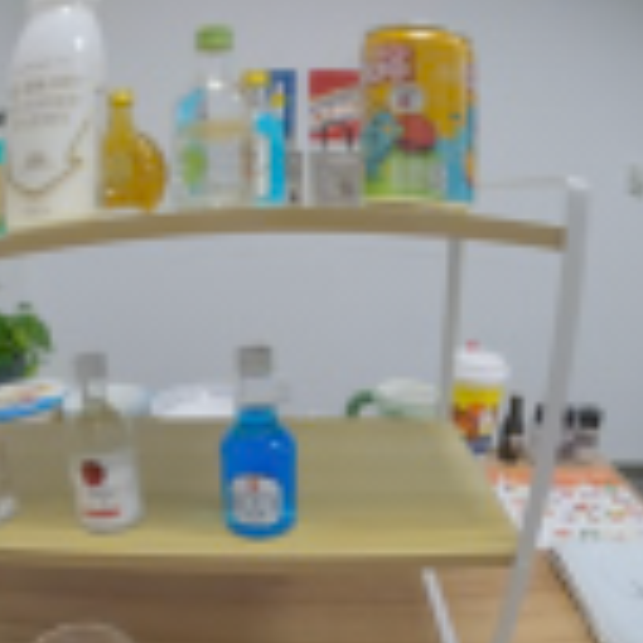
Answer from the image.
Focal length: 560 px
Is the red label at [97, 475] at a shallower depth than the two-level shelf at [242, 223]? no
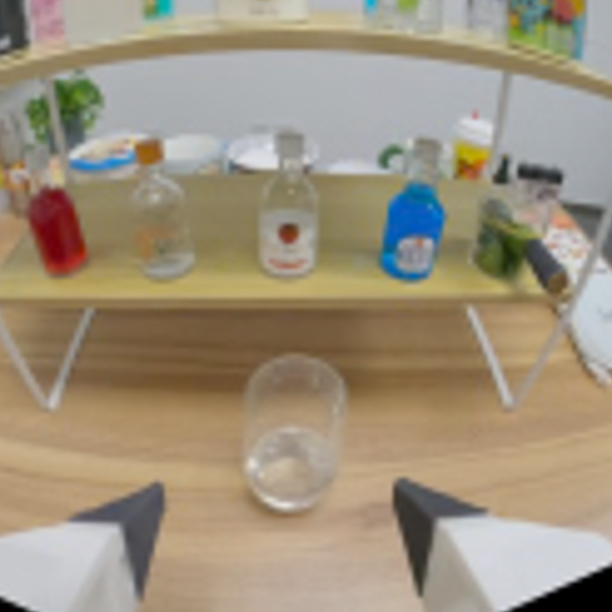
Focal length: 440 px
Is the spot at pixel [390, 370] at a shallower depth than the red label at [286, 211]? no
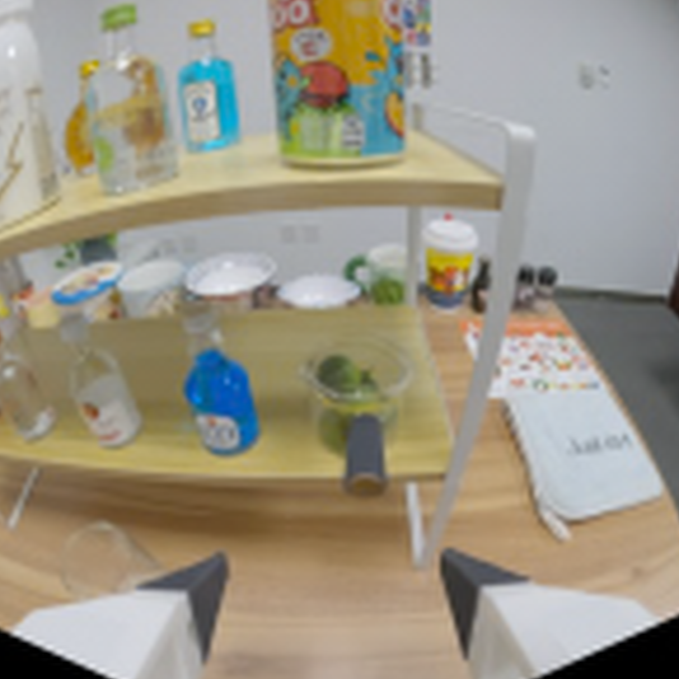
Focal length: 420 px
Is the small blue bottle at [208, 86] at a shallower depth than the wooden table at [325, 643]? yes
